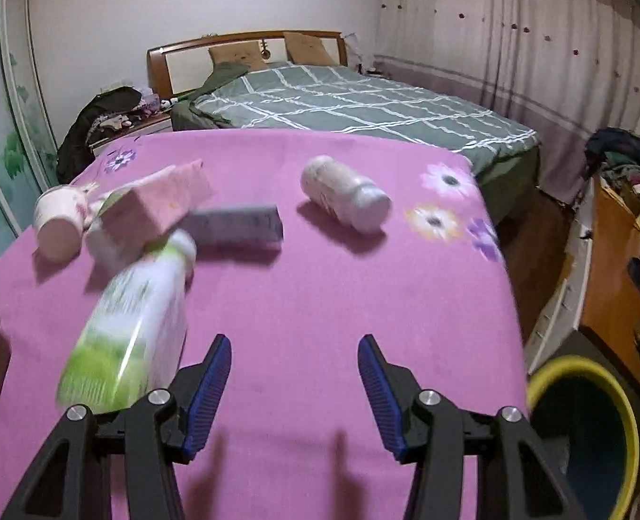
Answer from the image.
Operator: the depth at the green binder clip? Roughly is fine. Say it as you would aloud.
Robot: no green binder clip visible
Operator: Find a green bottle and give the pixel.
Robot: <136, 324>
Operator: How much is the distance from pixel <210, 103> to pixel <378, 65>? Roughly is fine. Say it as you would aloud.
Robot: two thousand four hundred thirty-seven millimetres
